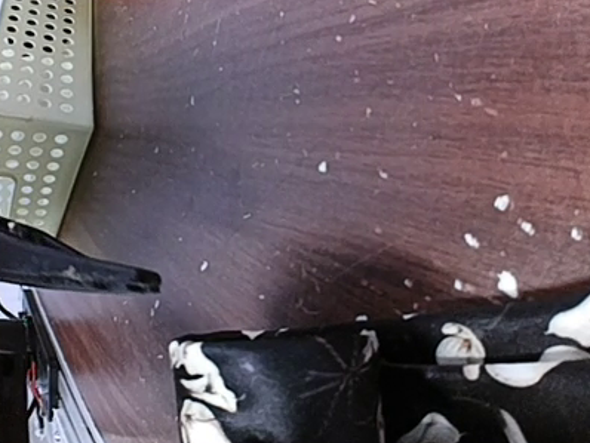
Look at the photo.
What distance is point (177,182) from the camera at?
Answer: It's 20.8cm away.
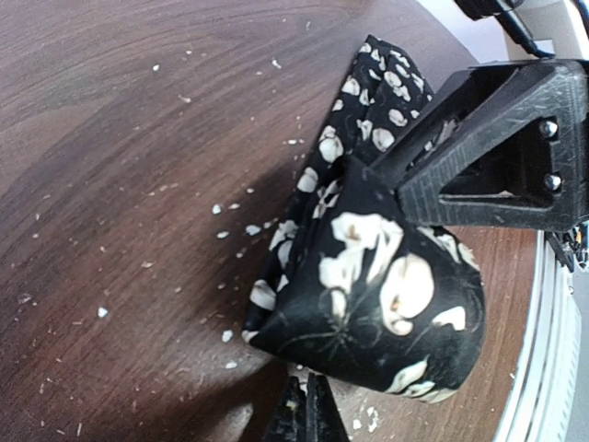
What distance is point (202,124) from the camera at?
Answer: It's 12.1cm away.
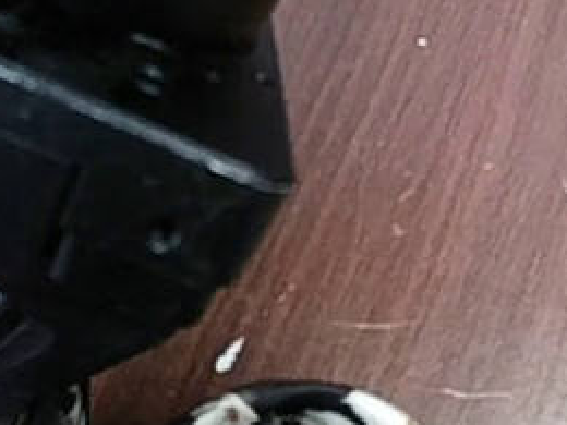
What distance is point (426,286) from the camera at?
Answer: It's 17.0cm away.
